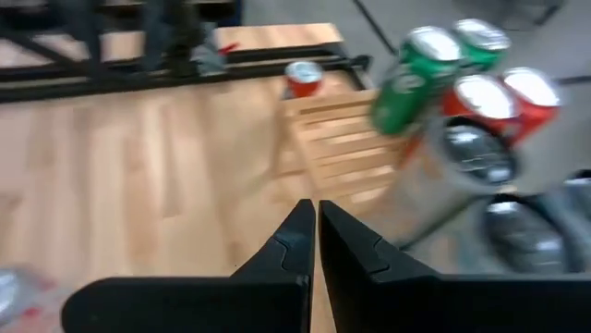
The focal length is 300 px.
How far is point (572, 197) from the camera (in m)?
0.177
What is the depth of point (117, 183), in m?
0.475
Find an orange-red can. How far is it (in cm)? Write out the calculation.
Pixel: (532, 88)
Endpoints: (527, 67), (537, 129)
Size in pixels = √((537 − 527)² + (129 − 67)²) = 63 px
True size ≈ 6.5 cm
Depth = focal length × true size / size in pixels = 300 × 6.5 / 63 = 31.0 cm
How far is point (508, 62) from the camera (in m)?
2.454
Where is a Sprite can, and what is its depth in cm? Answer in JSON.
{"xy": [421, 73], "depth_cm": 30.7}
